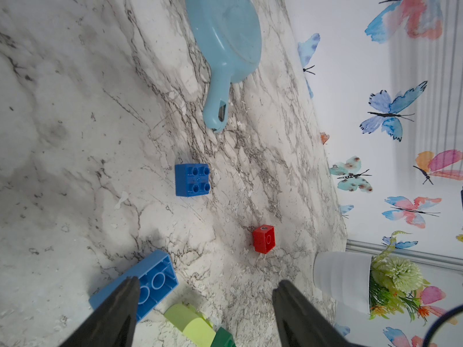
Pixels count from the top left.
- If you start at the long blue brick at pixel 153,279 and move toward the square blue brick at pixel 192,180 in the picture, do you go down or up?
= up
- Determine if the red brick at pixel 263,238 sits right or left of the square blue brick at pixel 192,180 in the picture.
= right
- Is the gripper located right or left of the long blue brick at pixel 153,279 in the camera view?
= right
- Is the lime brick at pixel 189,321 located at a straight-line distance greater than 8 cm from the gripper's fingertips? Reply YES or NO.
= YES.
